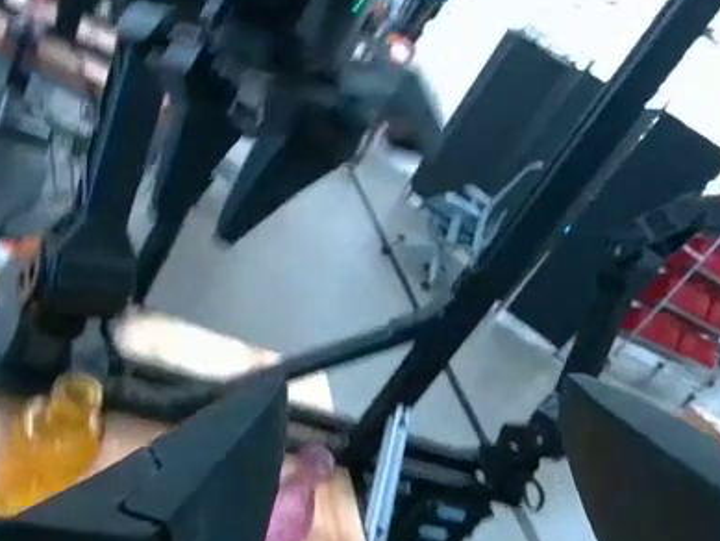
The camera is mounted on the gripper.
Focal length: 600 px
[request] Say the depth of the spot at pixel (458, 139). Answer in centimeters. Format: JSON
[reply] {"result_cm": 481.0}
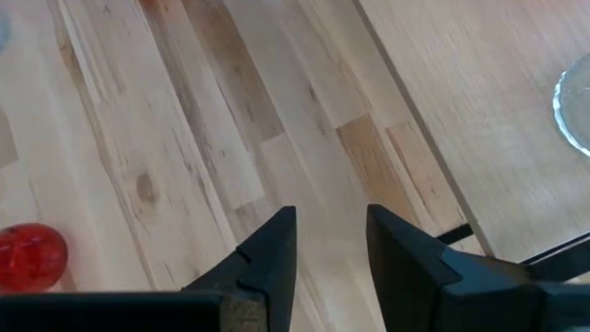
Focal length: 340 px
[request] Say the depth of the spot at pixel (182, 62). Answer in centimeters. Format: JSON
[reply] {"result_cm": 36.9}
